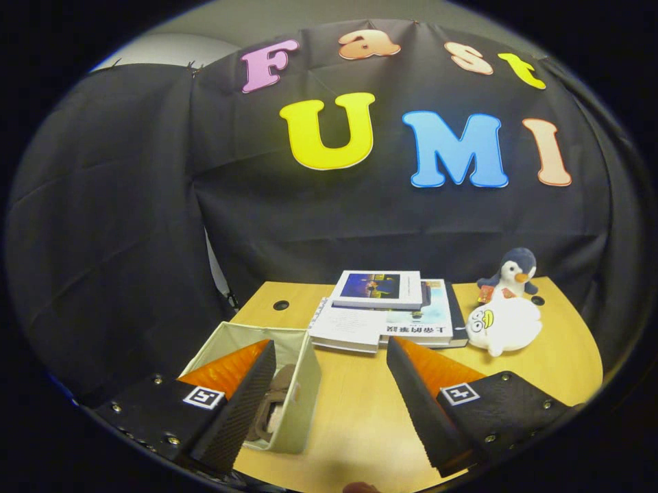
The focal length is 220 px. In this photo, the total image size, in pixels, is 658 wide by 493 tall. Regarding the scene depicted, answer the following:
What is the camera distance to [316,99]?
0.634 m

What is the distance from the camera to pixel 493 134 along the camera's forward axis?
1.657ft

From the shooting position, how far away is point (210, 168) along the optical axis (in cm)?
83.0

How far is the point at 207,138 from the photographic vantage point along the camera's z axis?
77.4cm

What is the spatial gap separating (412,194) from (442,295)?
0.380 m

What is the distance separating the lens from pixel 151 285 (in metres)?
0.653

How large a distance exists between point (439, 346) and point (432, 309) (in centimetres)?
11.4

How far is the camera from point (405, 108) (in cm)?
57.5

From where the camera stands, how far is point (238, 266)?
0.993m

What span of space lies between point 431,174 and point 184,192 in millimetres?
978

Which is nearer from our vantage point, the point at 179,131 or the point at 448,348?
the point at 448,348

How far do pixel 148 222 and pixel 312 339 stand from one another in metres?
0.757

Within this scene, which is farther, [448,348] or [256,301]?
[256,301]

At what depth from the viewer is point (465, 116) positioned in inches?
20.26

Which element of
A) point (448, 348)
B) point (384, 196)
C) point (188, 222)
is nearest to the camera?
point (448, 348)

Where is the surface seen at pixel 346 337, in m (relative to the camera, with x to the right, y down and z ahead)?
(0.039, 0.231, 0.462)

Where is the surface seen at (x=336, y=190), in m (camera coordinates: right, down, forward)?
(0.024, -0.222, 0.758)

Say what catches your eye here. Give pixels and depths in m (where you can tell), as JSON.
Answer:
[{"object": "white plush toy", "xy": [504, 324], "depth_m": 0.356}, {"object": "brownish shoe", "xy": [278, 397]}, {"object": "light wooden table", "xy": [367, 424]}, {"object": "small penguin plush", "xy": [513, 270], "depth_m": 0.421}]
